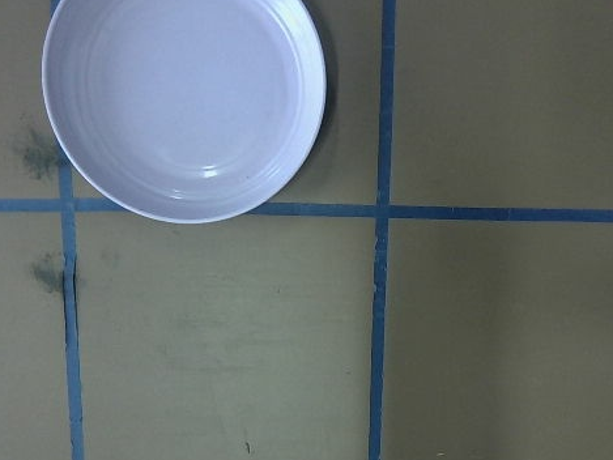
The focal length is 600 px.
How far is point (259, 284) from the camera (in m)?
0.469
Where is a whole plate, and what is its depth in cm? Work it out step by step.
Position in the image: (184, 72)
Edge pixels: (45, 95), (324, 95)
Size in pixels = 324 - 45 = 279 px
Actual size ≈ 19.6 cm
Distance from the camera = focal length · actual size / size in pixels = 600 · 19.6 / 279 = 42.2 cm
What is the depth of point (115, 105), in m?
0.443
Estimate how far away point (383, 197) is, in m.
0.461
